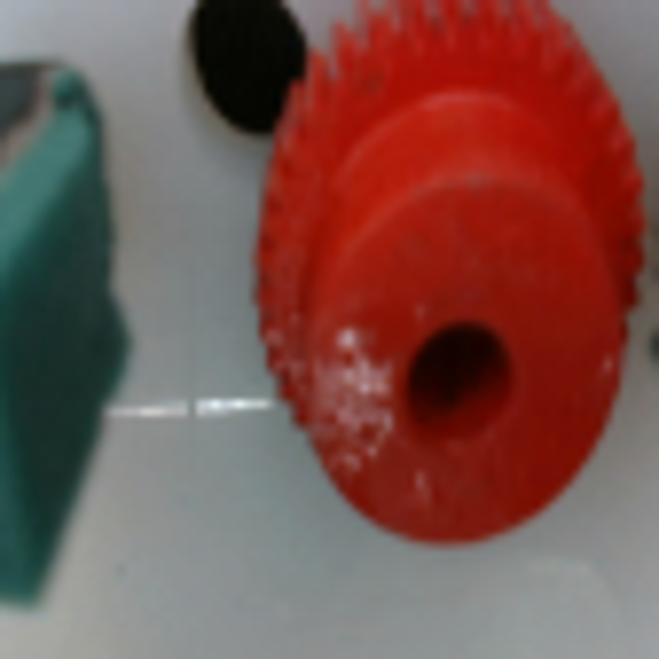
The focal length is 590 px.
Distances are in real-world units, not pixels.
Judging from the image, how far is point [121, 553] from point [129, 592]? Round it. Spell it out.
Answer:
three centimetres
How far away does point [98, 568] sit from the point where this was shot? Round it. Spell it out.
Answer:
thirty-seven centimetres
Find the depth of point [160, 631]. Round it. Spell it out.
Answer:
thirty-eight centimetres
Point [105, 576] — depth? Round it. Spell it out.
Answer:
thirty-seven centimetres
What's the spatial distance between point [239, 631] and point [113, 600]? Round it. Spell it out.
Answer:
nine centimetres
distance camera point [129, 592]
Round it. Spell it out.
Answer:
thirty-eight centimetres
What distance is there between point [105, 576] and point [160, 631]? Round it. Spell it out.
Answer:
six centimetres
